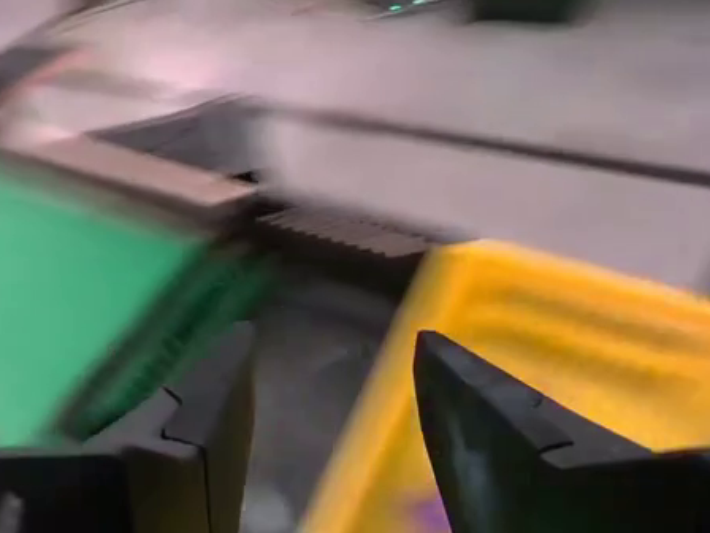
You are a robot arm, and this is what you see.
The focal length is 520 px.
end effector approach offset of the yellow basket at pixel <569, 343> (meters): 0.084
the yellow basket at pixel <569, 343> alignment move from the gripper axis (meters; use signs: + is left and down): (-0.101, 0.046)
